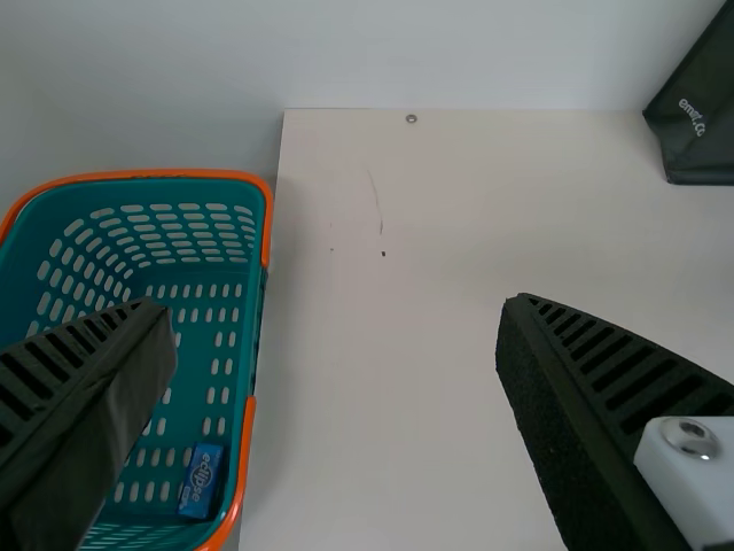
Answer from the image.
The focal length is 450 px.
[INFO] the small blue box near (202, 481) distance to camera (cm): 50
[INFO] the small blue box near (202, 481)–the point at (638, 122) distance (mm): 706
